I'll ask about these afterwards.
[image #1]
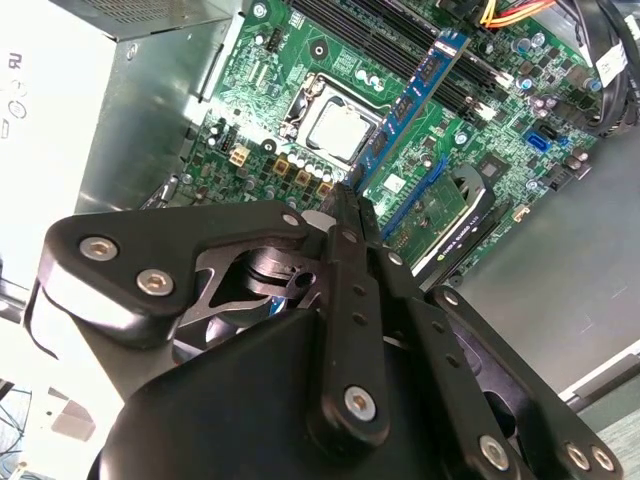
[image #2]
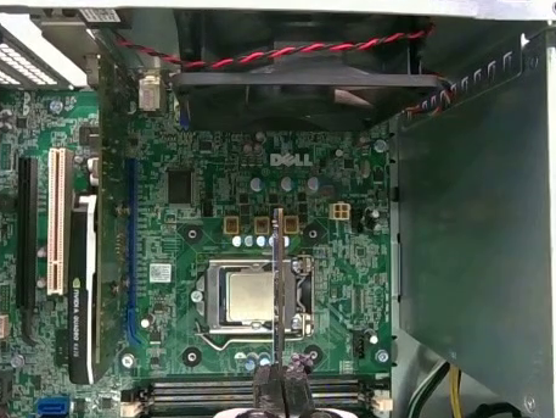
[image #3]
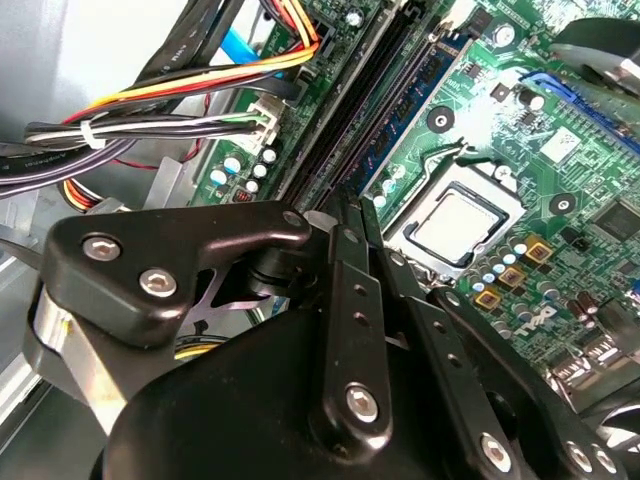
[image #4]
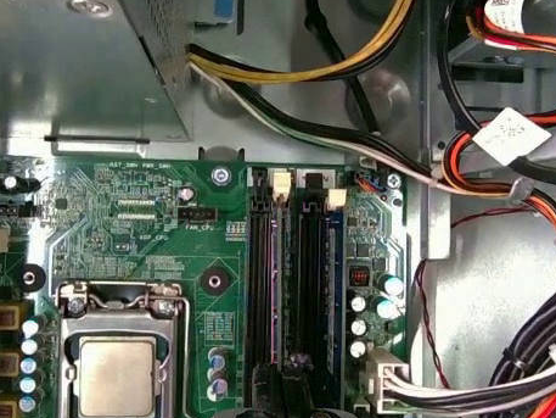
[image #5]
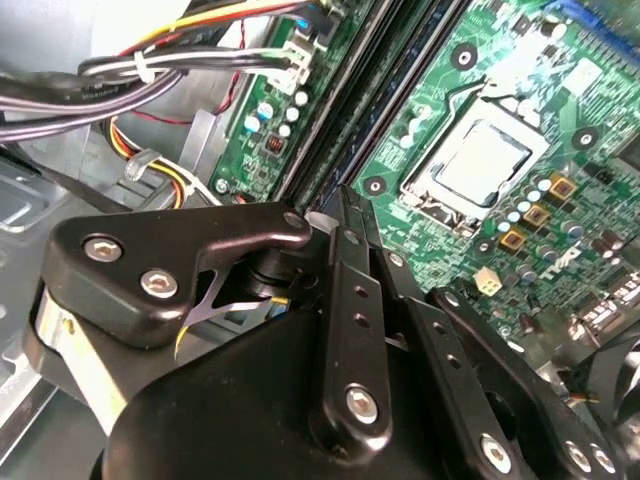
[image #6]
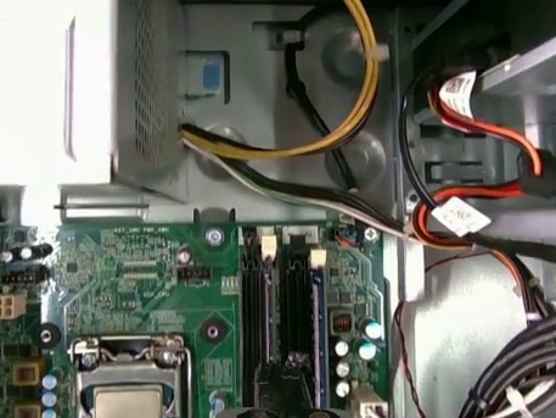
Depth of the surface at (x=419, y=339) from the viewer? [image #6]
Approximately 9.7 inches.
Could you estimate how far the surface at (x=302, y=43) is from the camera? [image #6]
Approximately 9.3 inches.
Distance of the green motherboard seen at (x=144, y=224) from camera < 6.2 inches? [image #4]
No.
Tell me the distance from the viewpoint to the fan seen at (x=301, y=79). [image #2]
Approximately 6.3 inches.
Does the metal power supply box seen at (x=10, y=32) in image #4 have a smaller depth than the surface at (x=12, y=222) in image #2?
Yes.
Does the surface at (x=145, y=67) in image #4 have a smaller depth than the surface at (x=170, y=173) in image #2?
Yes.
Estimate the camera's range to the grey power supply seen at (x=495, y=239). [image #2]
Approximately 8.1 inches.
